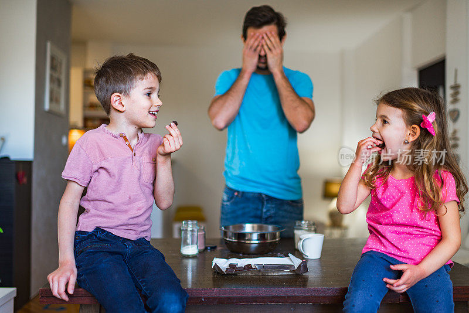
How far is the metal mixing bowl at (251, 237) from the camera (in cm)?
128.1
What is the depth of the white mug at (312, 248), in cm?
127.7
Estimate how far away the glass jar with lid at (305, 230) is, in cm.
139.8
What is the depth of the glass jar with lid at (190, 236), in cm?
130.1
